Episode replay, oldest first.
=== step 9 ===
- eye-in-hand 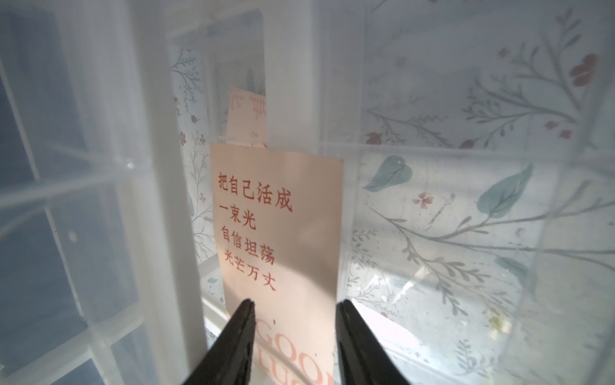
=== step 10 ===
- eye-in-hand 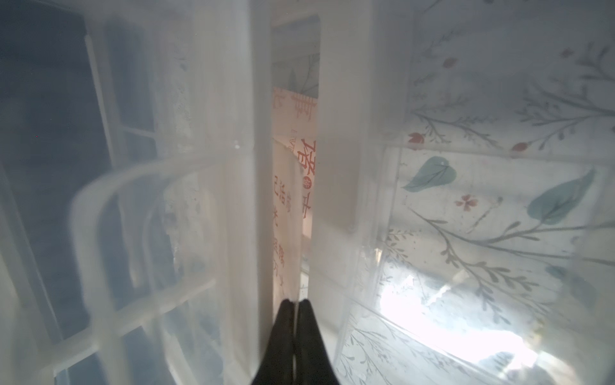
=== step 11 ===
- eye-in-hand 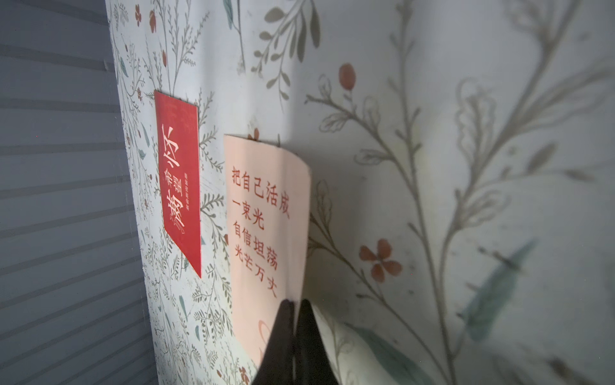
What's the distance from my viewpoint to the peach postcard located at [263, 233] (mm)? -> 113
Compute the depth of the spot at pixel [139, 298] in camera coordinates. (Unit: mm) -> 479
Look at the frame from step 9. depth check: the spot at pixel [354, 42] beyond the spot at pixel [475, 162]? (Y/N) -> Y
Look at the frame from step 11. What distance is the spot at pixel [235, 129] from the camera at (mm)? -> 120
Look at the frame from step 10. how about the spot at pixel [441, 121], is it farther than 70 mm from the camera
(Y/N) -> Y
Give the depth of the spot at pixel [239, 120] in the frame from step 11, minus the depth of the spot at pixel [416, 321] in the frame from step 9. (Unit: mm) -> -47
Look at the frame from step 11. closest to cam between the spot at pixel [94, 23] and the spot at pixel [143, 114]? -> spot at pixel [143, 114]
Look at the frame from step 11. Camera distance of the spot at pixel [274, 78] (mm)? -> 93
